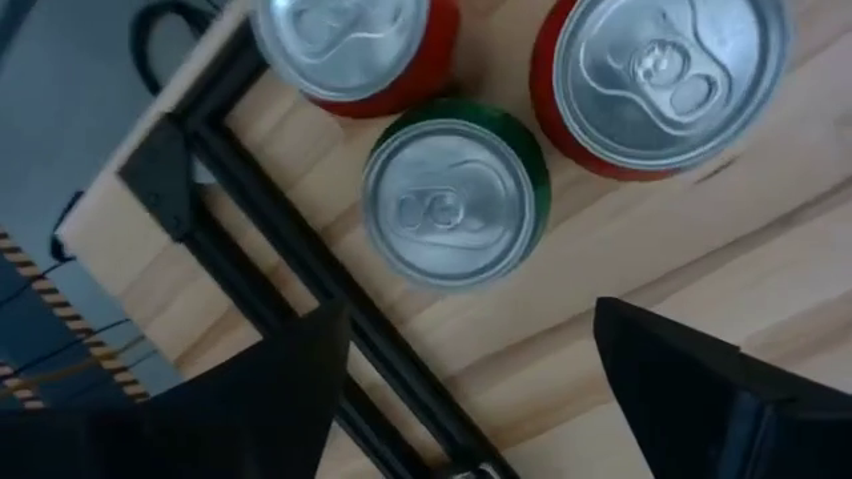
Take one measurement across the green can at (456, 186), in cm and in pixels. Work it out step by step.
Physical span ≈ 6.0 cm
Endpoints: (456, 100), (456, 289)
Span in pixels = 289 - 100 = 189 px
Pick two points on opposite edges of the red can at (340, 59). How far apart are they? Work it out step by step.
Physical span ≈ 5.7 cm
Endpoints: (268, 59), (451, 59)
Span in pixels = 451 - 268 = 183 px
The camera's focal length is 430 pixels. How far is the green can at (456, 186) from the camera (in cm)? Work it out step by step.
Distance = focal length * physical span / span in pixels = 430 * 6.0 / 189 = 13.7 cm
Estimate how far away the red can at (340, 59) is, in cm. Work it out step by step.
Distance = focal length * physical span / span in pixels = 430 * 5.7 / 183 = 13.4 cm
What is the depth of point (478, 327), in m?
0.280
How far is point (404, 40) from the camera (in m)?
0.121
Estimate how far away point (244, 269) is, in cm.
29.6
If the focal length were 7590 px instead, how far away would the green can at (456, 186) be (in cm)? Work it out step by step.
Distance = focal length * physical span / span in pixels = 7590 * 6.0 / 189 = 241.0 cm
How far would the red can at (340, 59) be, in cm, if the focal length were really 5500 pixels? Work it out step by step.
Distance = focal length * physical span / span in pixels = 5500 * 5.7 / 183 = 171.3 cm
